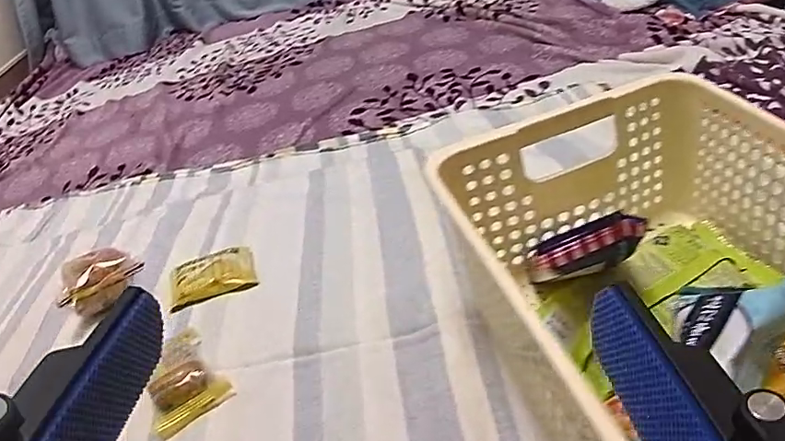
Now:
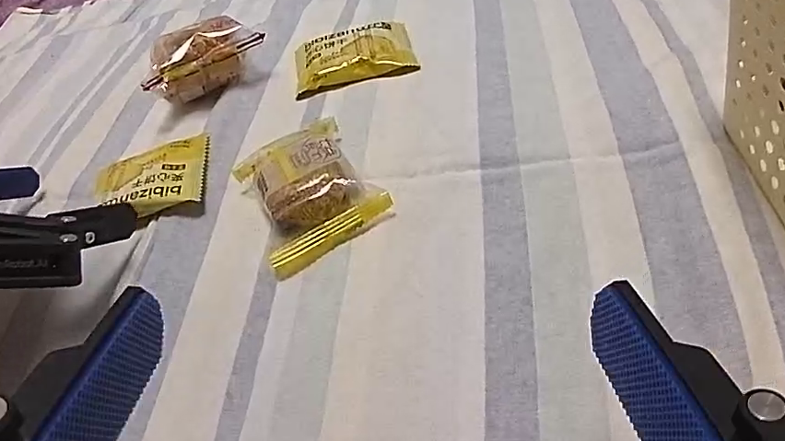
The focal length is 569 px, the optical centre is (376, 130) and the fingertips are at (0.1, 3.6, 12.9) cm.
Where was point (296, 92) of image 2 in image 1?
[170, 307]
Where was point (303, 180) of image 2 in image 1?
[172, 373]
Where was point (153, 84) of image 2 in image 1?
[65, 303]
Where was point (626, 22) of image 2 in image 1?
[417, 227]
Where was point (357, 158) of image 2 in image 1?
[210, 355]
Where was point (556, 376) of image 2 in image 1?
out of view
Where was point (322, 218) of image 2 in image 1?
[186, 398]
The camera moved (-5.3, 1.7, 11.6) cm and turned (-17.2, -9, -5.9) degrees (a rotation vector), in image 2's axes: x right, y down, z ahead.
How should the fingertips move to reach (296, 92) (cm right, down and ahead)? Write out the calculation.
Match in image 1: (170, 307)
Lens distortion: too large to triangulate
Depth by eye ≈ 34.1 cm
Right of the camera = (x − centre x) × depth / focal length = (296 − 376) × 34.1 / 569 = -4.8 cm
Down from the camera = (y − centre y) × depth / focal length = (92 − 130) × 34.1 / 569 = -2.3 cm
Offset = (right, down, depth) − fingertips = (-4.8, -2.3, 34.1) − (0.1, 3.6, 12.9) = (-4.9, -5.9, 21.2) cm
If I closed now, would that point be between the fingertips? no
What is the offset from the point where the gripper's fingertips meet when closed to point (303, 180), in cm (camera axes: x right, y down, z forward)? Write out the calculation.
Match in image 1: (172, 373)
Lens distortion: too large to triangulate
Depth by eye ≈ 24.4 cm
Right of the camera = (x − centre x) × depth / focal length = (303 − 376) × 24.4 / 569 = -3.1 cm
Down from the camera = (y − centre y) × depth / focal length = (180 − 130) × 24.4 / 569 = 2.1 cm
Offset = (right, down, depth) − fingertips = (-3.1, 2.1, 24.4) − (0.1, 3.6, 12.9) = (-3.2, -1.5, 11.5) cm
If I closed now, would that point be between the fingertips? no
